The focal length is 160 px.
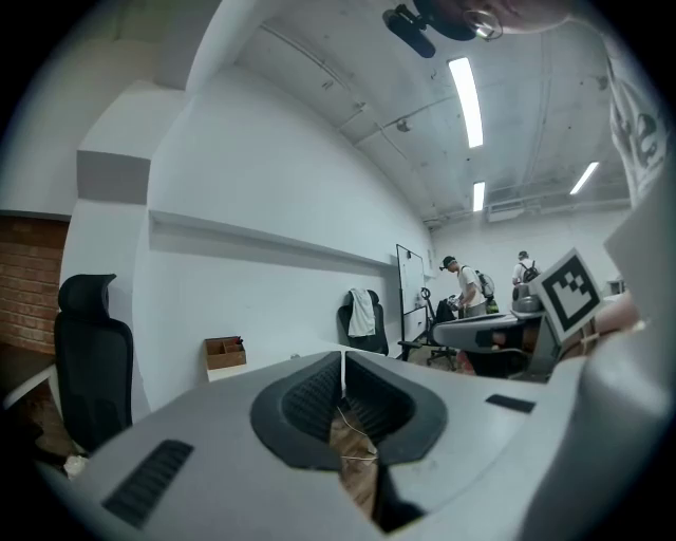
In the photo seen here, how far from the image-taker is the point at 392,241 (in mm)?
2281

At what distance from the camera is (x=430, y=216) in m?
4.168

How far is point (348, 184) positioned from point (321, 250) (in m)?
0.863

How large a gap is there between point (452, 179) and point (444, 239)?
2331 millimetres

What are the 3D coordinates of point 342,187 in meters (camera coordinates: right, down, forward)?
(0.031, -0.855, 1.548)

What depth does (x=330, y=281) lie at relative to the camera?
1476mm

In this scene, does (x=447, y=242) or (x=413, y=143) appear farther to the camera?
(x=447, y=242)

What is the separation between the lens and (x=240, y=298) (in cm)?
88.2

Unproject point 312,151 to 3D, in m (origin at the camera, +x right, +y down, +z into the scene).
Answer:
(-0.259, -1.108, 1.282)

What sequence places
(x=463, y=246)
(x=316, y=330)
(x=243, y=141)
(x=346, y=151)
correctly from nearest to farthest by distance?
(x=243, y=141), (x=316, y=330), (x=346, y=151), (x=463, y=246)

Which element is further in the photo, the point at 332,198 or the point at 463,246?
the point at 463,246

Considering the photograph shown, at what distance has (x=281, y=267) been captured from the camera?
1129 millimetres

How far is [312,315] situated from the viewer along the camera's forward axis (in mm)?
1275

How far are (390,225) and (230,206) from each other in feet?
6.905

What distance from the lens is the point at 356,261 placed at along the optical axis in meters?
1.830

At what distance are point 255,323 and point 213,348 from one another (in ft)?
0.959

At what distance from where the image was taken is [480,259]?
12.486 feet

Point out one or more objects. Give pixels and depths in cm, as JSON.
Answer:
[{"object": "whiteboard", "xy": [410, 285], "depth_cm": 221.5}]
